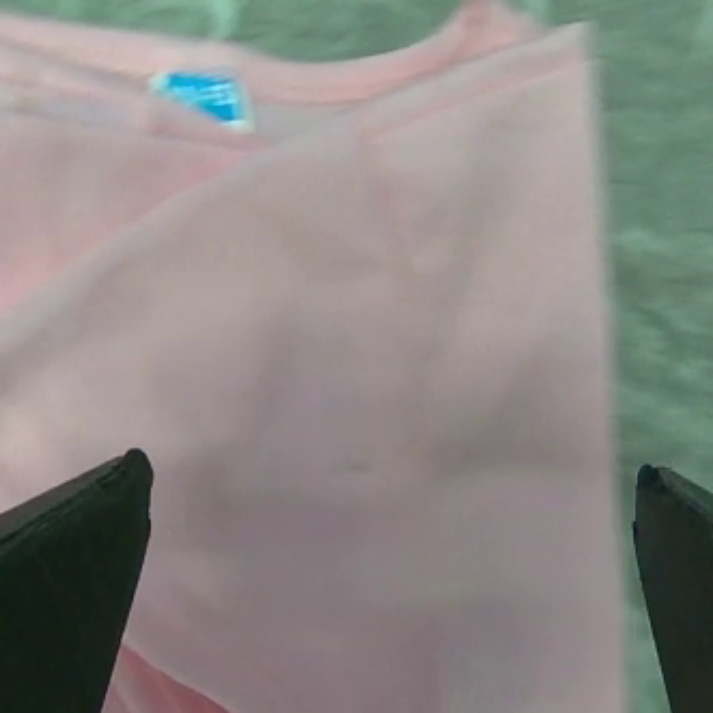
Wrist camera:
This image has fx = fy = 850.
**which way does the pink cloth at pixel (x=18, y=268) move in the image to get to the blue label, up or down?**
up

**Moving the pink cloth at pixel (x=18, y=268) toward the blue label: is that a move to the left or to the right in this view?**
right

